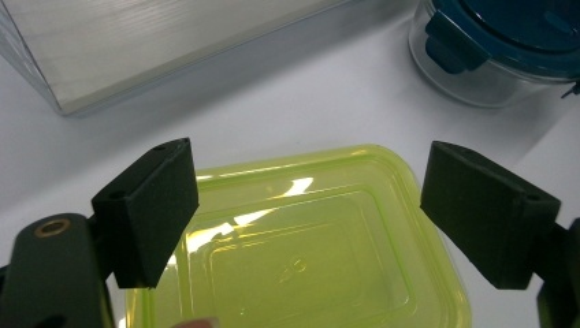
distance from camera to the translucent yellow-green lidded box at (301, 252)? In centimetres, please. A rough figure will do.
Its depth is about 19 centimetres.
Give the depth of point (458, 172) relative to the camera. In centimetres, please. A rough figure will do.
That's 9 centimetres.
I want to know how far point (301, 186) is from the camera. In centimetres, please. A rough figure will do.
The camera is 21 centimetres from point (301, 186).
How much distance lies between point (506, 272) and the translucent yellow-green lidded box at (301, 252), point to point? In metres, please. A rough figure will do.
0.12 metres or so.
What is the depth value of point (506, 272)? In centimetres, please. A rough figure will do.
7 centimetres or so.
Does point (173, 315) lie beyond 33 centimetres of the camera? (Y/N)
N
